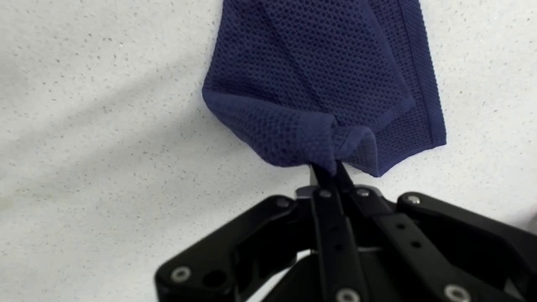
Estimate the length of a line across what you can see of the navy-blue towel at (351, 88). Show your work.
Real size ≈ 23.9 cm
Edge pixels: (203, 88), (436, 88)
Size in the image = 436 - 203 = 233 px
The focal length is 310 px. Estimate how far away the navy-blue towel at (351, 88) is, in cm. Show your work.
Depth = focal length × real size / size in the image = 310 × 23.9 / 233 = 31.8 cm
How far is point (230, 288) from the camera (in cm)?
8.2
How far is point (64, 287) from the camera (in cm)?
41.1
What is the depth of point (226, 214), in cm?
38.1
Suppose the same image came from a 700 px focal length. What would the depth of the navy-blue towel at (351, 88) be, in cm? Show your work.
Depth = focal length × real size / size in the image = 700 × 23.9 / 233 = 71.8 cm
